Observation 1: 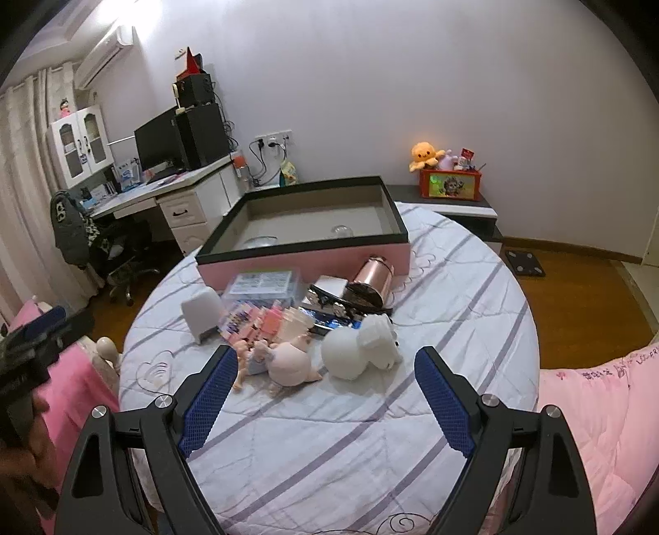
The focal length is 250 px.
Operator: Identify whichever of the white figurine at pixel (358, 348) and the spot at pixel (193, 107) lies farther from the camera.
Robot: the spot at pixel (193, 107)
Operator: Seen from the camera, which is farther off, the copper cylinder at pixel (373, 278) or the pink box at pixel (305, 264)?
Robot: the pink box
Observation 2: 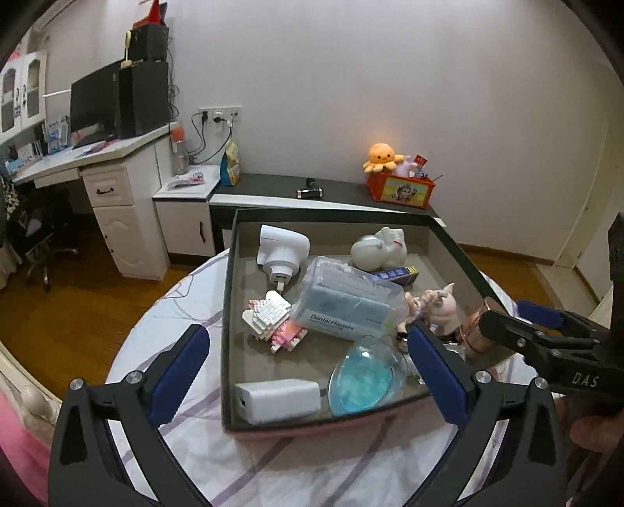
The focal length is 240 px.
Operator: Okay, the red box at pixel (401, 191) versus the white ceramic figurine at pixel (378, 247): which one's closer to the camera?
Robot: the white ceramic figurine
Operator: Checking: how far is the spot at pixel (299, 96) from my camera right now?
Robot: about 103.2 cm
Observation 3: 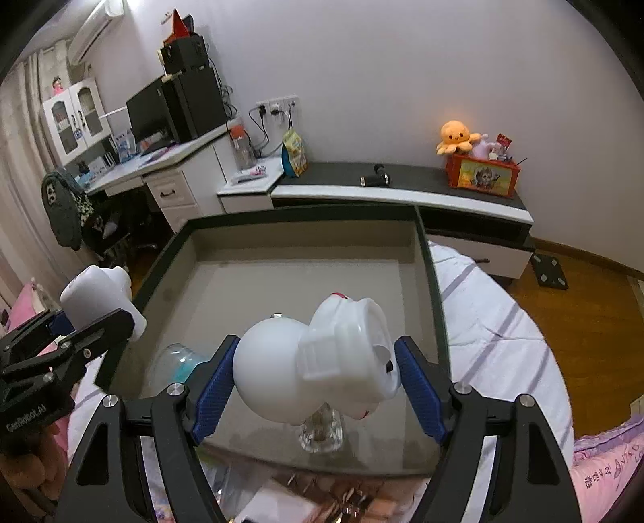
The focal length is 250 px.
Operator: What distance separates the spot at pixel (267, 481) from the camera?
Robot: about 12.3 cm
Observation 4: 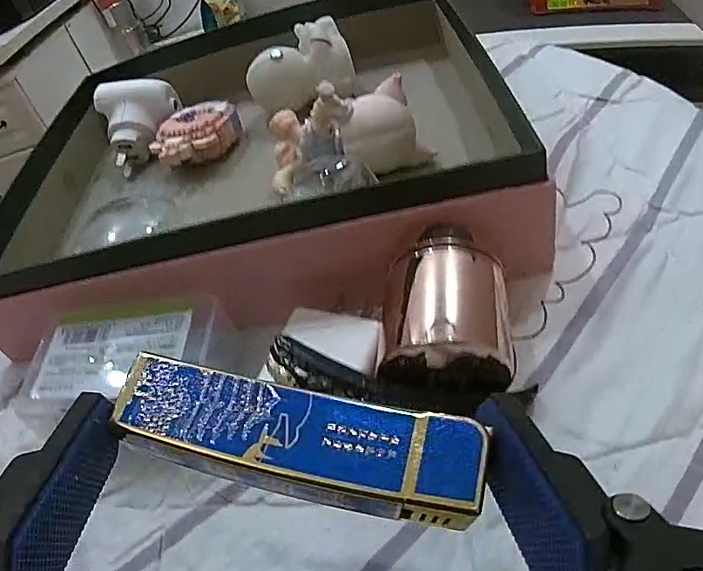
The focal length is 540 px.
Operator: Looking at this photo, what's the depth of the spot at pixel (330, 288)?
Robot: about 21.5 cm
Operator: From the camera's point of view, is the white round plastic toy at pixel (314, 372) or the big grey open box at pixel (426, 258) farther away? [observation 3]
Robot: the big grey open box
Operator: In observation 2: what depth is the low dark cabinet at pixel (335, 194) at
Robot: about 117.0 cm
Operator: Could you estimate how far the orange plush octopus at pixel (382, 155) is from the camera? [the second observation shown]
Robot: about 107.6 cm
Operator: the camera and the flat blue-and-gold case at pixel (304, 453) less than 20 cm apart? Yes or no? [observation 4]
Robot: yes
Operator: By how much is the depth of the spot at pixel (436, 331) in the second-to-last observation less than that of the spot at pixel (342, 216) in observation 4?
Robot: 3.7 cm
